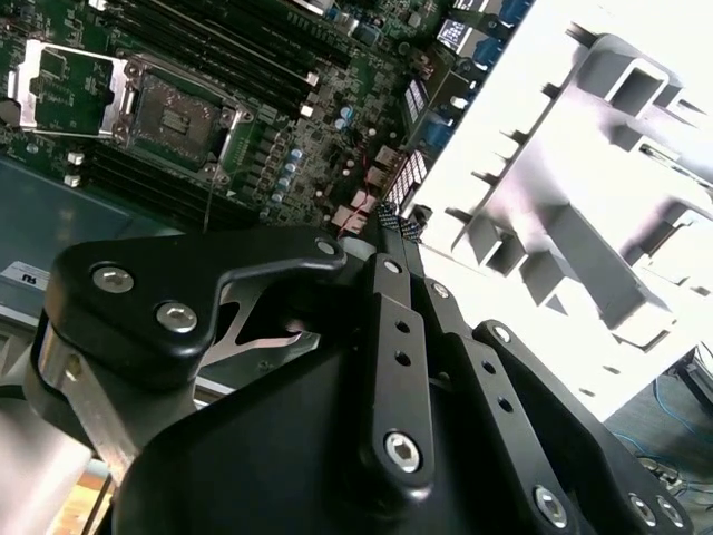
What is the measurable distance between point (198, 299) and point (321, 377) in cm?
2.6

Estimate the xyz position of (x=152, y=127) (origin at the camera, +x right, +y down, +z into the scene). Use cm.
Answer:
(-15.4, -10.5, 33.4)

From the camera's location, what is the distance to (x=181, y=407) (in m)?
0.069

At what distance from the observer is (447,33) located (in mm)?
295

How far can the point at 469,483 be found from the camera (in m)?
0.072

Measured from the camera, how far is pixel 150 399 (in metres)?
0.068

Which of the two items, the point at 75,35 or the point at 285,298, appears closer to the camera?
the point at 285,298

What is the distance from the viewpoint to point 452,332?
10.6 cm

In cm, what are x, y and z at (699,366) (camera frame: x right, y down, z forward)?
(88.5, 25.9, 112.2)

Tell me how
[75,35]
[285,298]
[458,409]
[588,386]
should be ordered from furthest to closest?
[588,386] > [75,35] > [285,298] > [458,409]

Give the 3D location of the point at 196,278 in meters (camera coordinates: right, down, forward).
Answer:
(-0.030, 0.002, 0.083)

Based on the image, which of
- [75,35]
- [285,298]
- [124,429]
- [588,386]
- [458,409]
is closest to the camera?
[124,429]

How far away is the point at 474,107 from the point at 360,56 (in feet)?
0.517

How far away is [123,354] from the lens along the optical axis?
0.220ft

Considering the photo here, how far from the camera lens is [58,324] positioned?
0.070 m

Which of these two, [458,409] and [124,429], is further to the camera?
[458,409]

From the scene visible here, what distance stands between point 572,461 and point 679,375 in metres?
1.310

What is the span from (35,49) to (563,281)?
0.409m

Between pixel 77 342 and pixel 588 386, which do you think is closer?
pixel 77 342

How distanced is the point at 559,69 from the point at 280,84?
0.672ft

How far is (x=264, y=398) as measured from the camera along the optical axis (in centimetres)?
6.9

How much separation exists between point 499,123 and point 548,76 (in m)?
0.186

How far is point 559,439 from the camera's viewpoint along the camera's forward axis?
0.093 metres
